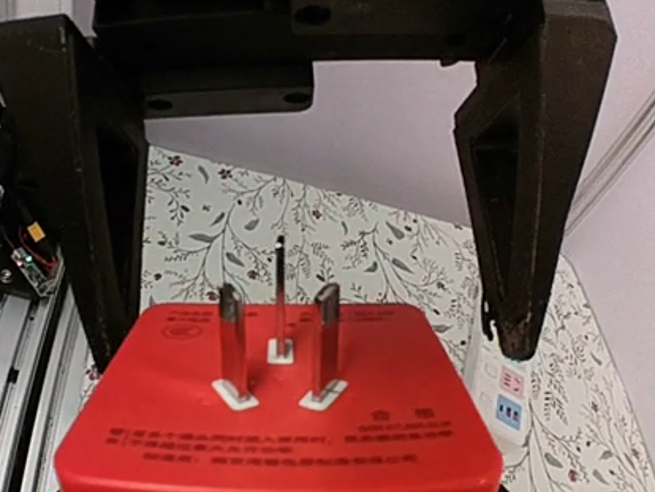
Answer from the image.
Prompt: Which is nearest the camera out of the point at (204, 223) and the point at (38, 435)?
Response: The point at (38, 435)

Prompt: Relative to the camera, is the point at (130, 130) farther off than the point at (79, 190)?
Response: Yep

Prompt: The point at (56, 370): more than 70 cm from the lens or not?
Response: Nope

